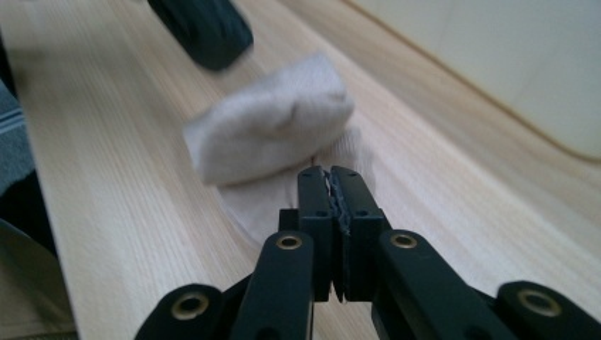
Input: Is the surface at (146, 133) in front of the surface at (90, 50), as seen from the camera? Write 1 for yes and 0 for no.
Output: 1
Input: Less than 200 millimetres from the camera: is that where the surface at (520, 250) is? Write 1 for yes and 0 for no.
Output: 1
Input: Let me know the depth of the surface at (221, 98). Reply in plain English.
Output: Measured from the camera, the surface at (221, 98) is 198 millimetres away.
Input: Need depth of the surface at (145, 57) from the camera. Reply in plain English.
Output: The z-distance from the camera to the surface at (145, 57) is 223 millimetres.
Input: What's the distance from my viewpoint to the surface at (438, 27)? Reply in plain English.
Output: Measured from the camera, the surface at (438, 27) is 188 millimetres away.
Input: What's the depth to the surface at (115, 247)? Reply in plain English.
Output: The surface at (115, 247) has a depth from the camera of 147 millimetres.
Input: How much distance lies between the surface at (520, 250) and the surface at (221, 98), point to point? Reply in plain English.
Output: The 3D distance between the surface at (520, 250) and the surface at (221, 98) comes to 181 millimetres.
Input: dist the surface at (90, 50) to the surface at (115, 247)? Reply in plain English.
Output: The surface at (90, 50) and the surface at (115, 247) sit about 168 millimetres from each other.
